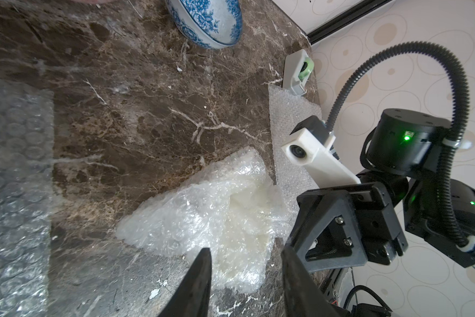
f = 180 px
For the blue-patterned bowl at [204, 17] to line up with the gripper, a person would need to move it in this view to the right.
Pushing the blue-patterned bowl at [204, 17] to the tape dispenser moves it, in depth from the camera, farther
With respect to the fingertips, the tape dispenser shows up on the right side of the frame.
